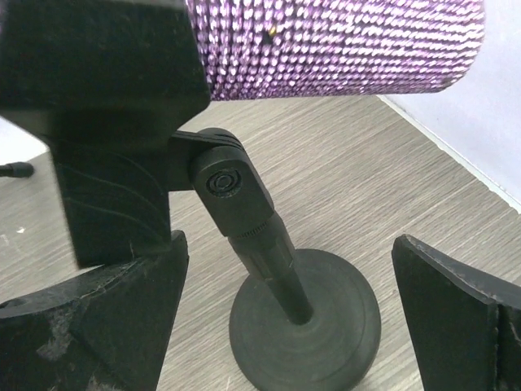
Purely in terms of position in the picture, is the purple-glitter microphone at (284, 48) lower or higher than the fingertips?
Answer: Higher
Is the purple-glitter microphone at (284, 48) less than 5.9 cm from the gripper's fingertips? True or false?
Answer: False
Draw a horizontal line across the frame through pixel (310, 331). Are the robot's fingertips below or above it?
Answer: Above
